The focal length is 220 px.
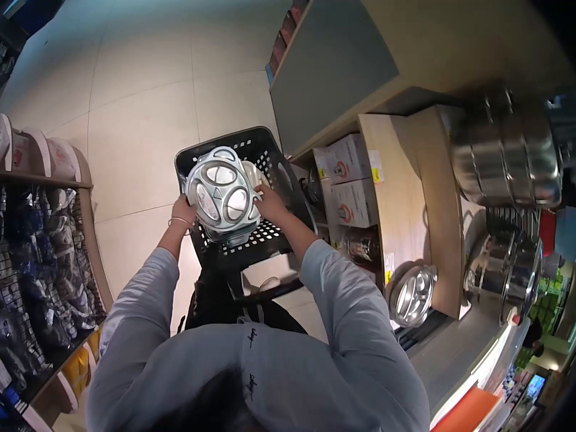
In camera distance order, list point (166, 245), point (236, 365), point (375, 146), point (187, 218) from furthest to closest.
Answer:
1. point (375, 146)
2. point (187, 218)
3. point (166, 245)
4. point (236, 365)

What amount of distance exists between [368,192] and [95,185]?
1.524 meters

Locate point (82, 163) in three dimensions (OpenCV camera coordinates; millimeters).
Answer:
(-1287, -346, 925)

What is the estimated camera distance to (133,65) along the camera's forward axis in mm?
1046

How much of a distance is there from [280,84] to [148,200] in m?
1.001

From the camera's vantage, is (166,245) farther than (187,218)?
No

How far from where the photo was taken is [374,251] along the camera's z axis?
0.778 meters

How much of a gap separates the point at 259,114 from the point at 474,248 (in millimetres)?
1297

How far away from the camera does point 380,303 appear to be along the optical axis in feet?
1.060

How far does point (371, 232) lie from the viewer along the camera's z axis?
813 mm

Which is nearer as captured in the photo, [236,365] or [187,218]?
[236,365]

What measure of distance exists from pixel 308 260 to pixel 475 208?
1.949 feet

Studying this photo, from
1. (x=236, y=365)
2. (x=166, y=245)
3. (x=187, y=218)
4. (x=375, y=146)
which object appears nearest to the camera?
(x=236, y=365)

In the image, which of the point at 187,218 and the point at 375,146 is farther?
the point at 375,146

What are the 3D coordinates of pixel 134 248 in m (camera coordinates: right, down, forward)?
(-0.937, 0.200, 1.119)

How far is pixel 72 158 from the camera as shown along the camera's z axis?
0.824 meters

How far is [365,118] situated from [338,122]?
100mm

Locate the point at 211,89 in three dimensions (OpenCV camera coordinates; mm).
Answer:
(-472, -818, 1201)

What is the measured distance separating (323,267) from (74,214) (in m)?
1.357

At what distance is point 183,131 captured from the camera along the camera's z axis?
1.192 metres

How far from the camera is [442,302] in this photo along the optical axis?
0.649 m

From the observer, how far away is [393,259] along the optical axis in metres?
0.619

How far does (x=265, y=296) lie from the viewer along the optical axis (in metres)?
0.508
